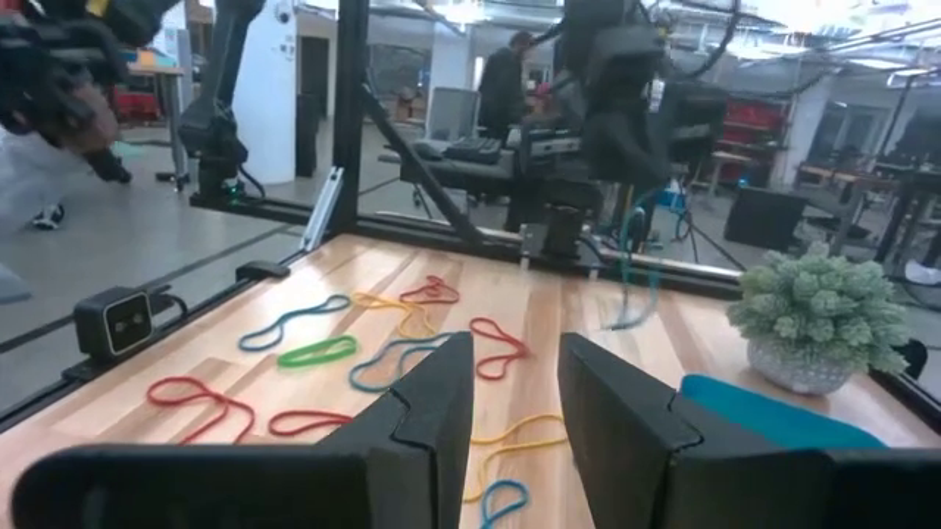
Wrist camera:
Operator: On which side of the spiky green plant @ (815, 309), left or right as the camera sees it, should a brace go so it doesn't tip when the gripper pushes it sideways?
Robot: Right.
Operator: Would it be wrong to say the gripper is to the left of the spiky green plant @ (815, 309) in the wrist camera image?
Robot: No.
